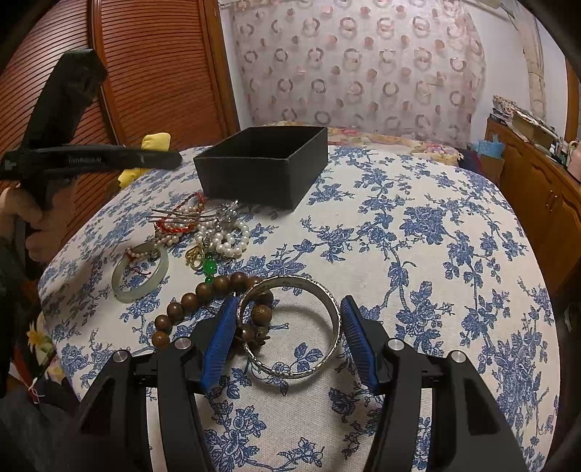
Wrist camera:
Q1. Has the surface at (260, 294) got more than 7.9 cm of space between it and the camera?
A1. yes

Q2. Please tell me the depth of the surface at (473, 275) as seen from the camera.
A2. 14.1 cm

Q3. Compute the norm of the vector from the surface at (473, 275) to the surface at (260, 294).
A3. 17.5 cm

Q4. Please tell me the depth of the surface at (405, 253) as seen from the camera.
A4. 17.0 cm

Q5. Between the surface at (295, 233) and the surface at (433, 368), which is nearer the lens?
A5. the surface at (433, 368)

